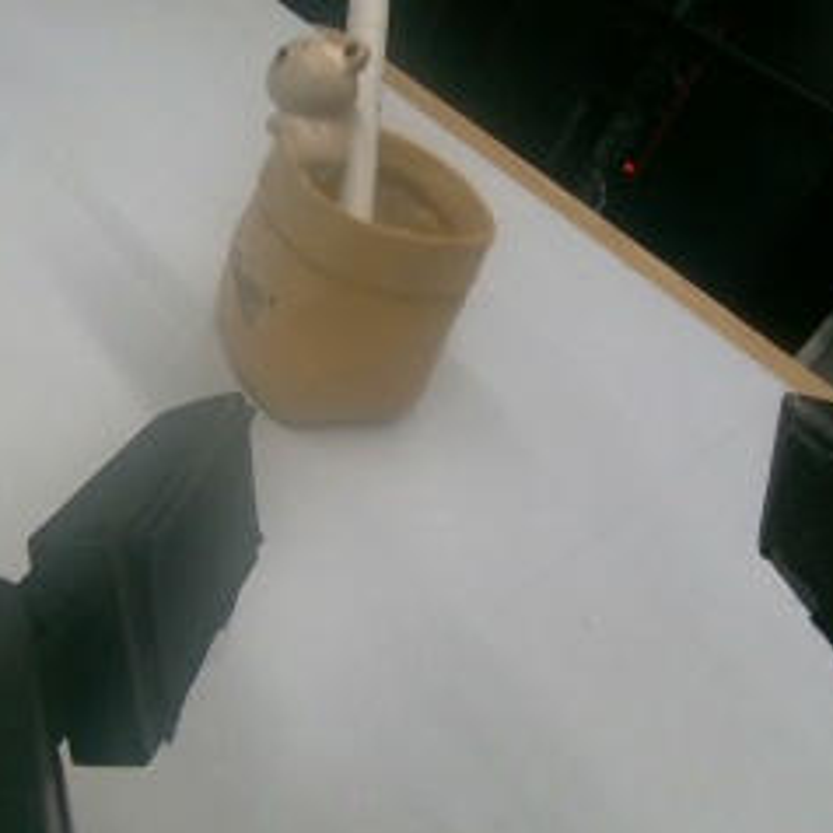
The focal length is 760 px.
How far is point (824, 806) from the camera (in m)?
0.219
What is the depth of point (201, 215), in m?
0.325
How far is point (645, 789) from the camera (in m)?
0.199
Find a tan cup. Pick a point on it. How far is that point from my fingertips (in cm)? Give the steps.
Where the fingertips would meet: pixel (510, 464), depth ≈ 11.2 cm
Tan cup: pixel (344, 288), depth ≈ 21.4 cm
Ahead = object depth - fingertip depth = 21.4 - 11.2 = 10.2 cm
Right of the fingertips ≈ -3.8 cm
Down from the fingertips ≈ -4.3 cm
Distance = √(ahead² + right² + down²) = √(10.2² + (-3.8)² + (-4.3)²) = 11.7 cm
